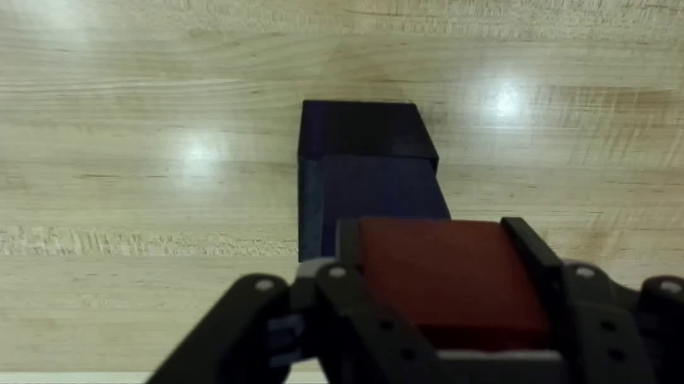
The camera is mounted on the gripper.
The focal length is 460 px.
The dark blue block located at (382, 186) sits 7.7 inches from the camera.
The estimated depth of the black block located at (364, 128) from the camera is 9.4 inches.
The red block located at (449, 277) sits 5.3 inches from the camera.
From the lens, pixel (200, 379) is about 3.3 inches away.
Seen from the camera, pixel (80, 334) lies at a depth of 14.8 inches.
